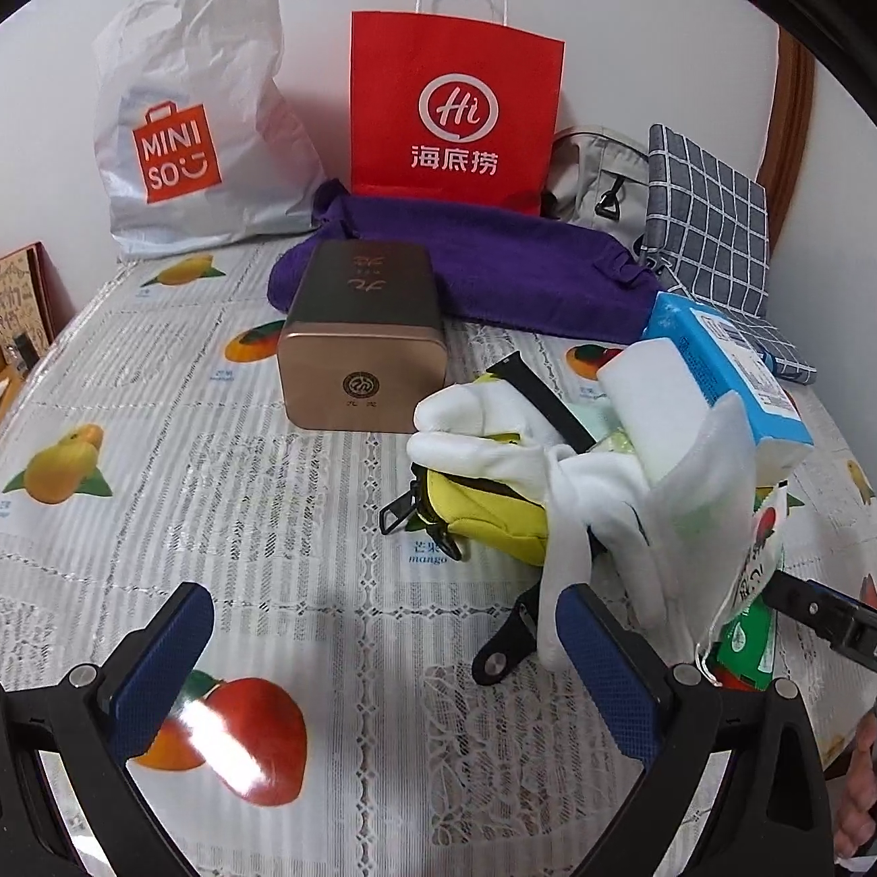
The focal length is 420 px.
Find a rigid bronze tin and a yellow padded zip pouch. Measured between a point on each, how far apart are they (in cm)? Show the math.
Rigid bronze tin: pixel (366, 338), depth ~ 17.9 cm
Yellow padded zip pouch: pixel (488, 513), depth ~ 16.6 cm
Gap in the image plane ~ 9.2 cm
Depth gap = 17.9 - 16.6 = 1.3 cm
Total distance = sqrt(gap in the image plane**2 + depth gap**2) = sqrt(9.2**2 + 1.3**2) = 9.3 cm
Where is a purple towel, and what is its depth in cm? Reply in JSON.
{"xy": [494, 264], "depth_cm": 36.6}
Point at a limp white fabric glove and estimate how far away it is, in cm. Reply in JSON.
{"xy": [562, 473], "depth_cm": 18.3}
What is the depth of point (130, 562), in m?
0.17
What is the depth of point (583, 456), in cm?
18.5
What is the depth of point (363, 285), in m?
0.20
